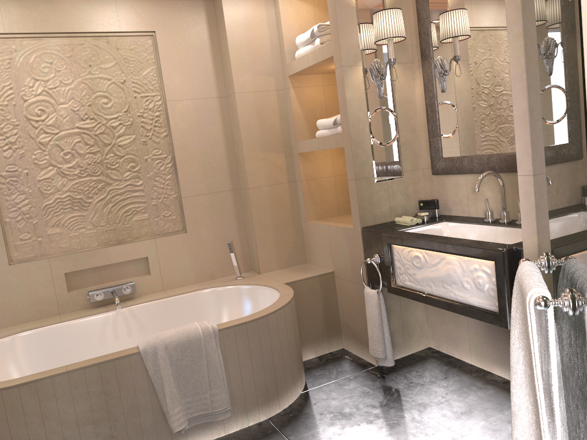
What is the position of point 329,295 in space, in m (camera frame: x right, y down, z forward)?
(0.24, 0.50, 3.35)

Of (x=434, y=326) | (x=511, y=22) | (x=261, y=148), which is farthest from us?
(x=261, y=148)

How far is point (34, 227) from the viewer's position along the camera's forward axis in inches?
120

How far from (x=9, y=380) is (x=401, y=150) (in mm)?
2340

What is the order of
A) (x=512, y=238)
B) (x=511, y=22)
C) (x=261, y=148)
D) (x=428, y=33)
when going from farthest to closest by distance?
(x=261, y=148), (x=428, y=33), (x=512, y=238), (x=511, y=22)

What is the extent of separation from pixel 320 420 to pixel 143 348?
0.94m

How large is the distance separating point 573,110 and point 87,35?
107 inches

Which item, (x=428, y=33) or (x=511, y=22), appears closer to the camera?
(x=511, y=22)

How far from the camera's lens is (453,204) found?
295 centimetres

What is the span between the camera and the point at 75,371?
2.19 meters

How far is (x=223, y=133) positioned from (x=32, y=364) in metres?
1.84

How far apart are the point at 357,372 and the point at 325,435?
668mm

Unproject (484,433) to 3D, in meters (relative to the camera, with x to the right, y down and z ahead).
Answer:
(0.84, 0.94, 2.24)

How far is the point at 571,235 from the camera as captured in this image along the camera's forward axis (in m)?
1.52

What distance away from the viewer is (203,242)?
3495 millimetres

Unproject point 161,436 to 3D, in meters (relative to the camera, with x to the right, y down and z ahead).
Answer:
(-0.61, 1.01, 2.37)

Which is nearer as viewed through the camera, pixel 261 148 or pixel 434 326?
pixel 434 326

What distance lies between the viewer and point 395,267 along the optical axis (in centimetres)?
269

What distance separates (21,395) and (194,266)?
1.50m

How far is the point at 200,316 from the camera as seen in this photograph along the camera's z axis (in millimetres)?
3294

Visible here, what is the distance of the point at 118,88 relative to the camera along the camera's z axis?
10.6 ft

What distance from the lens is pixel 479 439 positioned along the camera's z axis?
221 cm

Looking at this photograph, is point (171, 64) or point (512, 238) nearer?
point (512, 238)
